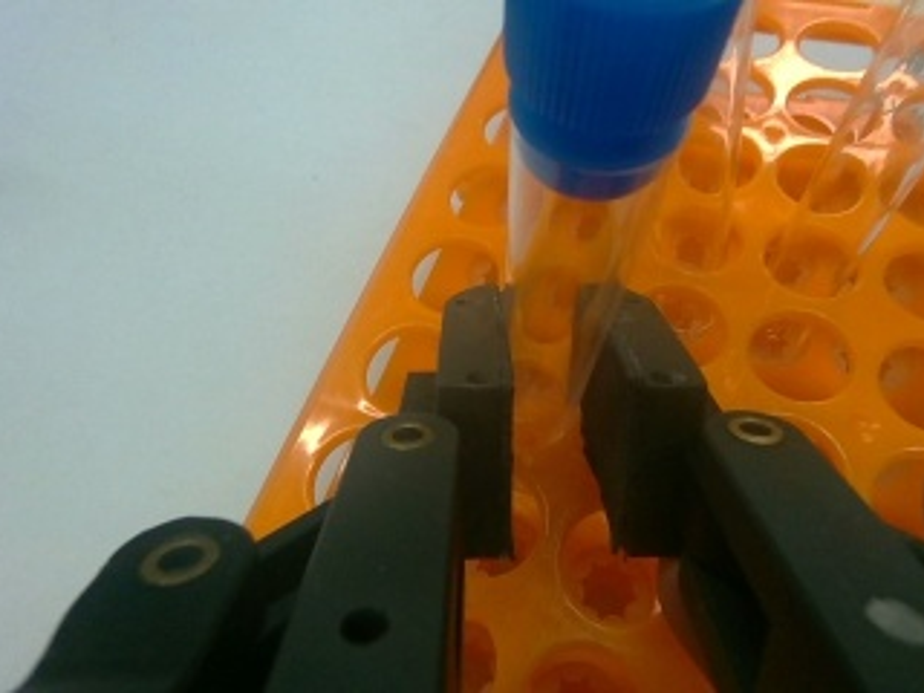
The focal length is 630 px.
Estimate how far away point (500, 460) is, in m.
0.078
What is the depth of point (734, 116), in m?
0.147
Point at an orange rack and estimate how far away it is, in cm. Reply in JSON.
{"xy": [809, 333], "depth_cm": 11.7}
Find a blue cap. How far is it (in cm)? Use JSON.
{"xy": [610, 111], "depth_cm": 5.1}
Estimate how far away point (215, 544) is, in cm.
6.1
